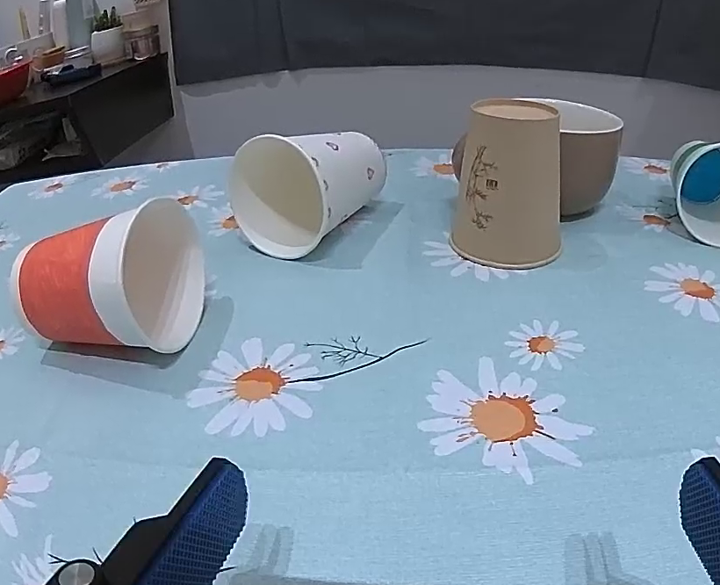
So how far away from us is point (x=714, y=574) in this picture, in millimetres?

77 mm

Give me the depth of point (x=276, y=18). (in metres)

0.905 m

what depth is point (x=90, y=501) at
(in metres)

0.178 m

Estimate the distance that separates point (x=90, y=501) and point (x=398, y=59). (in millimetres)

911 mm

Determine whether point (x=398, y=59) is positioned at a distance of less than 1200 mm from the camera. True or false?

true

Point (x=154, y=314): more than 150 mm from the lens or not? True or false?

true

